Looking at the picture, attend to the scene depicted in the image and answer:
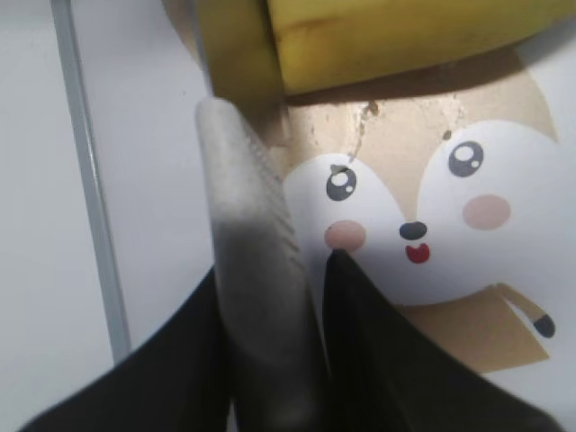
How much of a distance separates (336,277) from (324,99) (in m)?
0.065

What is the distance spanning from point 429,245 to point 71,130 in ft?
0.445

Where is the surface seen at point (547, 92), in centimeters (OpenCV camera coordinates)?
(7.4, -3.1, 12.8)

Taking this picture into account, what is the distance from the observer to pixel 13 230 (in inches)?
7.06

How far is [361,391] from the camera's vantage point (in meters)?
0.079

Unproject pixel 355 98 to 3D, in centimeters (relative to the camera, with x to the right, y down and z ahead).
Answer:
(2.1, -3.2, 14.1)

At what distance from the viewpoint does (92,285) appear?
17.3cm

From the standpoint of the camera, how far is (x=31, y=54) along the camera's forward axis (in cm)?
16.9

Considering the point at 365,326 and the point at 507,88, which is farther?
the point at 507,88

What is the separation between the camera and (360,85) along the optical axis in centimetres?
14.1

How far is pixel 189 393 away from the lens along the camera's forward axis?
63 millimetres

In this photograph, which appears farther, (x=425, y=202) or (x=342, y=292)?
(x=425, y=202)

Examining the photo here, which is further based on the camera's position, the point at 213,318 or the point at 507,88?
the point at 507,88

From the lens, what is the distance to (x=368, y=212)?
14.3 cm

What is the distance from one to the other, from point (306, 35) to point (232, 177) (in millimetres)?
50

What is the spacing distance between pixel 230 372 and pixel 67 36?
141 millimetres

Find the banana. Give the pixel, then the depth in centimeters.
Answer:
(388, 36), 11.0 centimeters

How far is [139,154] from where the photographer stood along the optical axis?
6.35 inches
